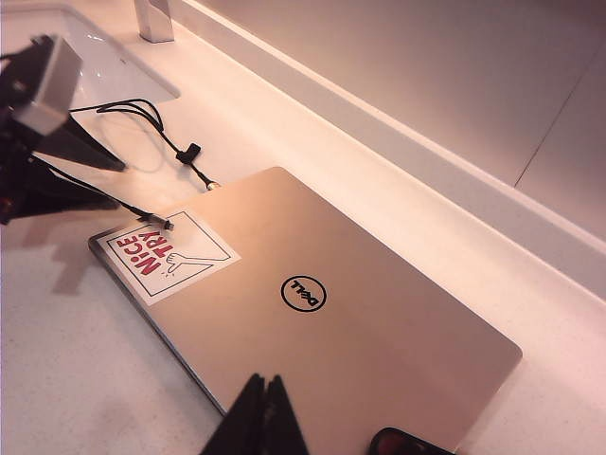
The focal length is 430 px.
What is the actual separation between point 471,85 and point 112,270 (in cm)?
42.7

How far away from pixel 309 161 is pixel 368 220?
0.410 ft

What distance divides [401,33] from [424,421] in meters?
0.441

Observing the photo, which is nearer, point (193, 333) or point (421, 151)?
point (193, 333)

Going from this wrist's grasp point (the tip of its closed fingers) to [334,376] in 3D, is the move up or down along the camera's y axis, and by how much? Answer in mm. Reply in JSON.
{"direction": "down", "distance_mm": 76}

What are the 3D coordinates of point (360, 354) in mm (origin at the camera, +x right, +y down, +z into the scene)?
(41, 101, 342)

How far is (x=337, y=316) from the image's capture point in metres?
0.365

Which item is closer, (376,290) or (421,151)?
(376,290)

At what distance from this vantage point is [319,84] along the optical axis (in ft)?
2.110

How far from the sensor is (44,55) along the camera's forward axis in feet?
0.897

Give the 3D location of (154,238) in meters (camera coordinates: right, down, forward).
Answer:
(-0.140, 0.011, 0.393)

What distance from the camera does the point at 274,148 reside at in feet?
1.897

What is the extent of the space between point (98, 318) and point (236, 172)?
0.241 m

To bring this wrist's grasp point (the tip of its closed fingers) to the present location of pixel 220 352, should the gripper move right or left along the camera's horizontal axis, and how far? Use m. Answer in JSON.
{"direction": "left", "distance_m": 0.057}

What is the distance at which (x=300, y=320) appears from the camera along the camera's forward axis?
1.164 ft

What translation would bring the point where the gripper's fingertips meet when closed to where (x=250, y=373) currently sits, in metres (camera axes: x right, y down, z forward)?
(-0.033, 0.070, 0.218)

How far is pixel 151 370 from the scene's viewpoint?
0.324 metres

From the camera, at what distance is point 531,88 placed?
1.492 ft

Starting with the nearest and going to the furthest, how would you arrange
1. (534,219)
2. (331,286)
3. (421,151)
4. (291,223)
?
(331,286)
(291,223)
(534,219)
(421,151)

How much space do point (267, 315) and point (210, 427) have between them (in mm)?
92

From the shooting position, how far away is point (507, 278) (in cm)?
47.0

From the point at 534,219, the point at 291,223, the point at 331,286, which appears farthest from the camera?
the point at 534,219

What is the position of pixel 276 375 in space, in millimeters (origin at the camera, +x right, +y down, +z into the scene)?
(-24, 109, 315)

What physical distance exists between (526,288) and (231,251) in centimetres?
31.6

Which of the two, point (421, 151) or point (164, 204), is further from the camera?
point (421, 151)

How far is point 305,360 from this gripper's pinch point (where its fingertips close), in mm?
242

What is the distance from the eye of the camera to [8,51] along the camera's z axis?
2.139ft
